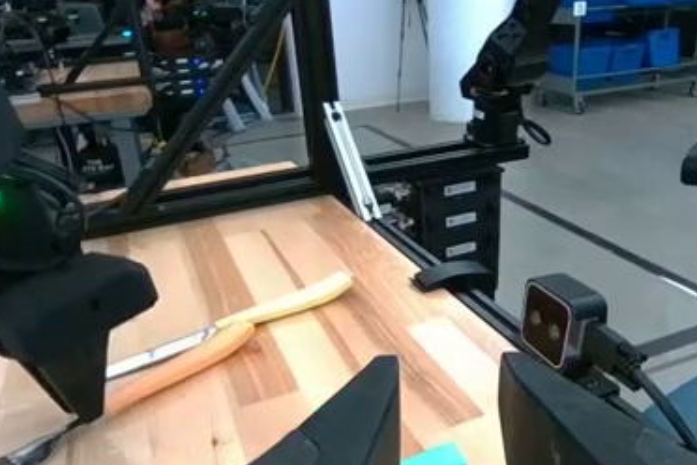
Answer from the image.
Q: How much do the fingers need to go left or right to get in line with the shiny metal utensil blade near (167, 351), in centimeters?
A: left 17.5 cm
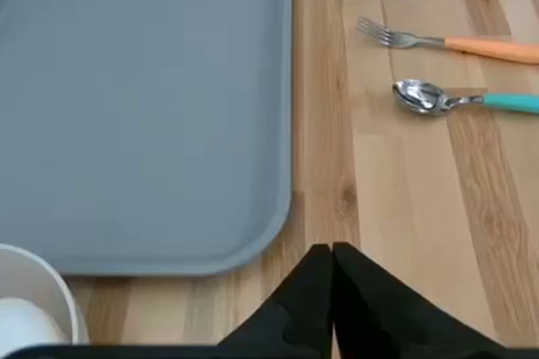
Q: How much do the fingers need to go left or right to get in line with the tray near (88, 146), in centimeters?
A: left 20.0 cm
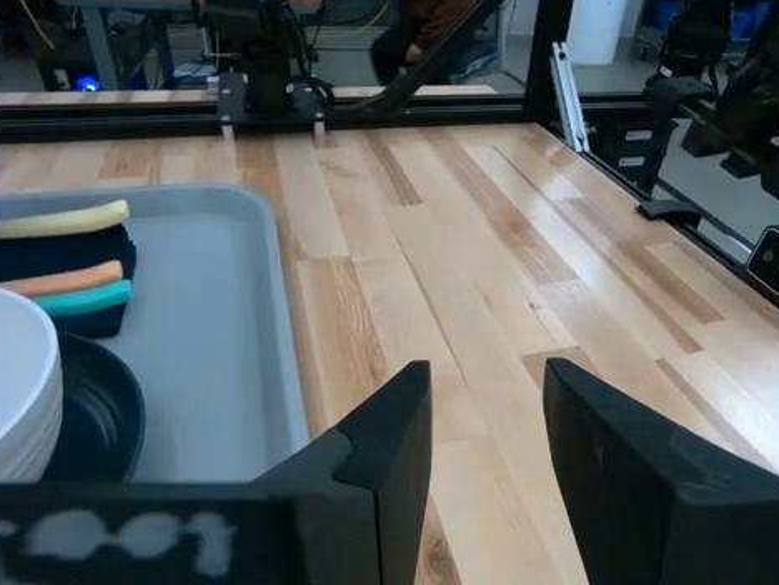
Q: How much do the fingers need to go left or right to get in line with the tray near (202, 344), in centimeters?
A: left 16.9 cm
